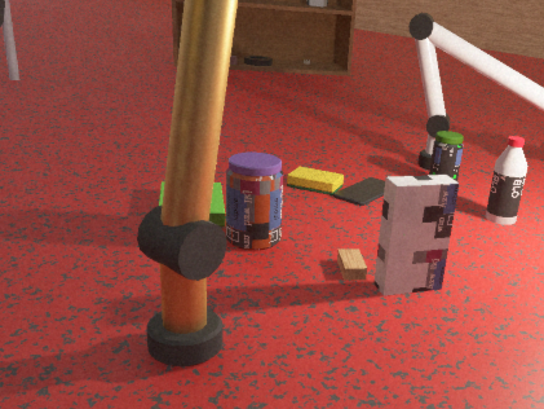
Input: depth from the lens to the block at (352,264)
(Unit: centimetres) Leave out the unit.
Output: 92.6
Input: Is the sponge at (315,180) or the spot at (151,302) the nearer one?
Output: spot at (151,302)
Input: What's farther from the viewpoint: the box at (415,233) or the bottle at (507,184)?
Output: bottle
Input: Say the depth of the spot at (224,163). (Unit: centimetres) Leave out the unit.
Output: 142.2
